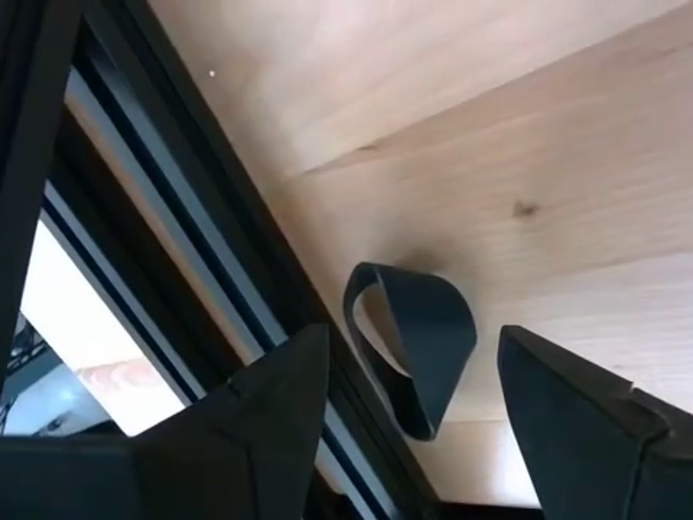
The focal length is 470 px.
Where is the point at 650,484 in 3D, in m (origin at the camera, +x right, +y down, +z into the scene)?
(0.037, 0.028, 0.055)

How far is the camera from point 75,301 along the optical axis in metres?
0.22

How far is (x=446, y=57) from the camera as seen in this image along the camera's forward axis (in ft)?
0.33

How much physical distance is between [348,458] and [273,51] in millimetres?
132

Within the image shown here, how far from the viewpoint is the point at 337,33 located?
0.349 feet

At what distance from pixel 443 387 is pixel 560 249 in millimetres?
52

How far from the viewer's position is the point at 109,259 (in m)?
0.15

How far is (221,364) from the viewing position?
0.17m

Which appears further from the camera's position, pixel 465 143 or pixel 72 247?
pixel 72 247

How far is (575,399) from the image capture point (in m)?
0.07

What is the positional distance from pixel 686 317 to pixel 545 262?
0.04 m

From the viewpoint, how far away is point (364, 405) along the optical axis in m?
0.16

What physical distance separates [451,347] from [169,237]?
0.309 ft

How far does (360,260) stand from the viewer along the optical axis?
0.14 meters

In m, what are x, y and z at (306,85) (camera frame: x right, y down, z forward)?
(-0.010, -0.043, 0.116)

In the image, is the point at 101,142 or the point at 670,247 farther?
the point at 101,142
